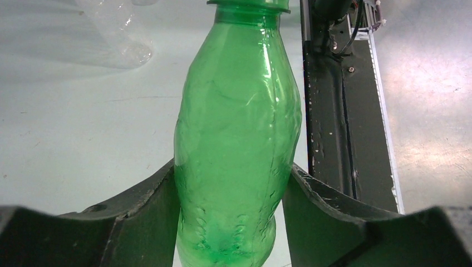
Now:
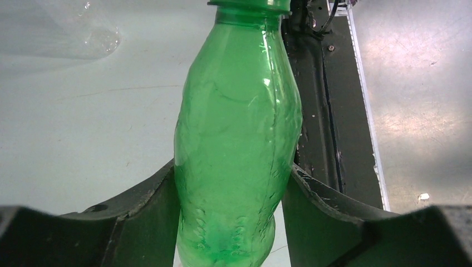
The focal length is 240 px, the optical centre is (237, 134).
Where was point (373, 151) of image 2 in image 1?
[392, 173]
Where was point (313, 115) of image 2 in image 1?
[331, 133]
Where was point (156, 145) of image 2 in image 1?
hidden
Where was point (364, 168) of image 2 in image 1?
[382, 189]
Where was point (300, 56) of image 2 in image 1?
[320, 76]
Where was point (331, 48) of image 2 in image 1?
[351, 69]
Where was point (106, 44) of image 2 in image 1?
[140, 56]
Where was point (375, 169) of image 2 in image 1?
[394, 192]
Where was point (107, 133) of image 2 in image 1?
[132, 136]
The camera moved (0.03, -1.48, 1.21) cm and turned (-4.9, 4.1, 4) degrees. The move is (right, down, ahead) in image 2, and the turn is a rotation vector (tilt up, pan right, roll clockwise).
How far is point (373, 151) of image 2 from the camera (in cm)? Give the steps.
In image 1: (392, 173)
Lens distortion: small
Without the rotation = (392, 173) rotated by (4.9, -4.1, -4) degrees = (369, 141)
Parallax in y = 141 − 151 = -10 px
Pixels from centre = 141 − 134 = 7 px
Depth = (focal length × move down − pixels from centre × move ahead) ÷ parallax = (240 × (-1.48) − 7 × 1.21) ÷ (-10) = (-355.2 − 8.47) ÷ (-10) = -363.67 ÷ (-10) = 36.4 cm
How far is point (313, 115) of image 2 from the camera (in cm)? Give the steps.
In image 1: (331, 133)
Lens distortion: small
Without the rotation = (331, 133) rotated by (4.9, -4.1, -4) degrees = (311, 107)
Parallax in y = 107 − 115 = -8 px, too small to triangulate
Depth by eye ≈ 37.7 cm
